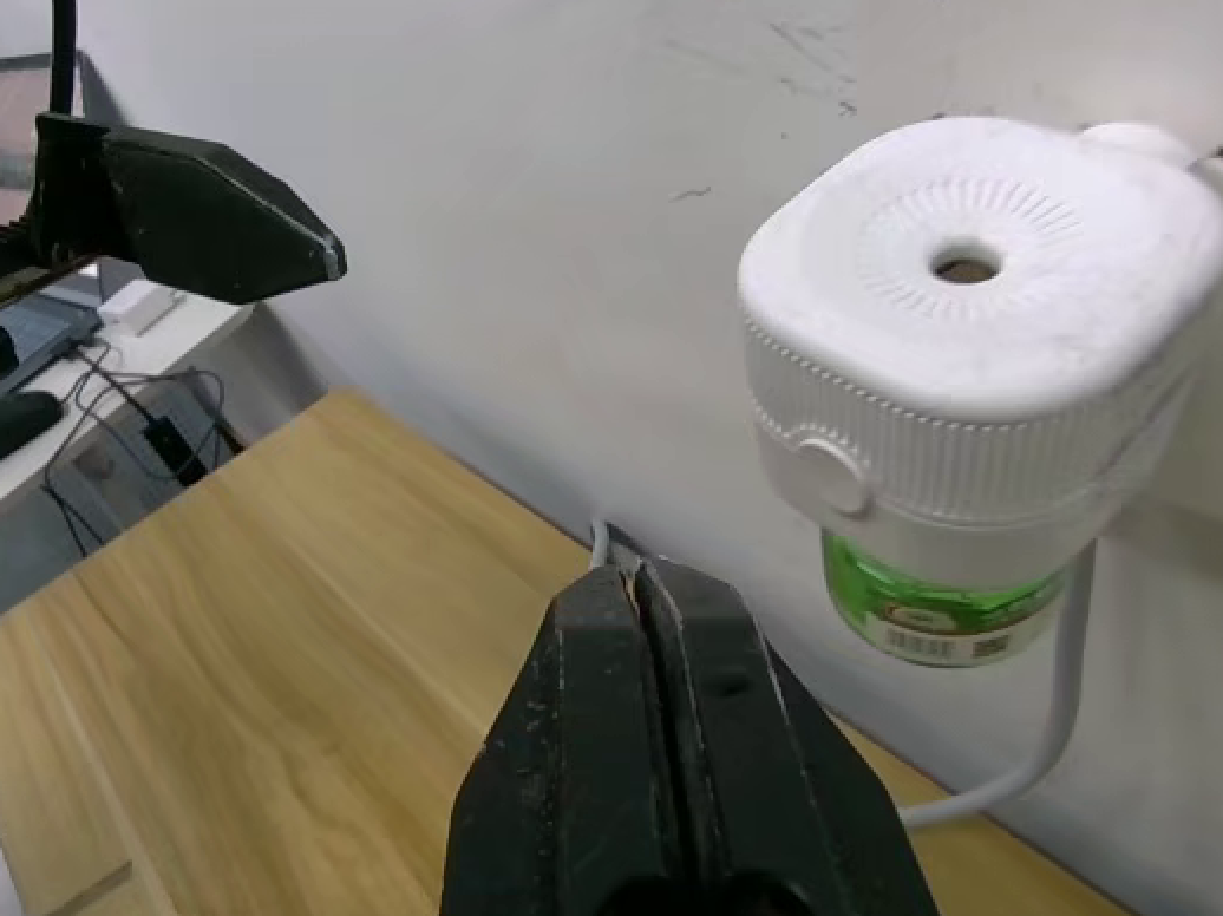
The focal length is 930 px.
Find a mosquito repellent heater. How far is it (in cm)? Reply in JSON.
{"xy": [976, 298], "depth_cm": 11.6}
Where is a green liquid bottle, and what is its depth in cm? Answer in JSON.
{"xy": [936, 626], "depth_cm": 15.4}
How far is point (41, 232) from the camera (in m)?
0.19
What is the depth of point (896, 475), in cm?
12.0
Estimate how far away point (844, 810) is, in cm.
6.5
